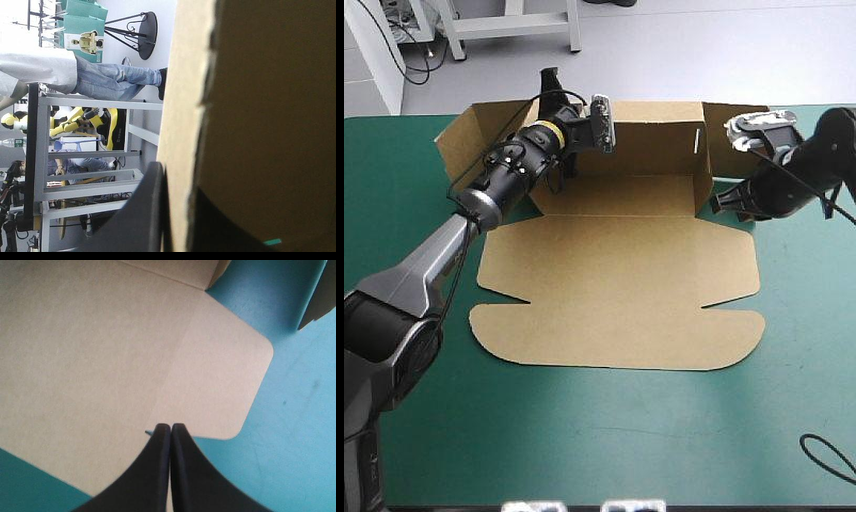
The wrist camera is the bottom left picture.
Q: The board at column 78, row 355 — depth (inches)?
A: 12.7 inches.
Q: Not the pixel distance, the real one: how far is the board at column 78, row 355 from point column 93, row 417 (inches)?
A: 3.1 inches.
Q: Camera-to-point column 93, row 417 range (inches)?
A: 12.4 inches.
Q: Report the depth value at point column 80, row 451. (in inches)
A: 12.5 inches.
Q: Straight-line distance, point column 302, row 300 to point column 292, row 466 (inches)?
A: 7.0 inches.
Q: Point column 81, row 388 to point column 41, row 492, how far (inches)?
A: 5.5 inches.
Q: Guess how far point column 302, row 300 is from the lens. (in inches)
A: 11.0 inches.
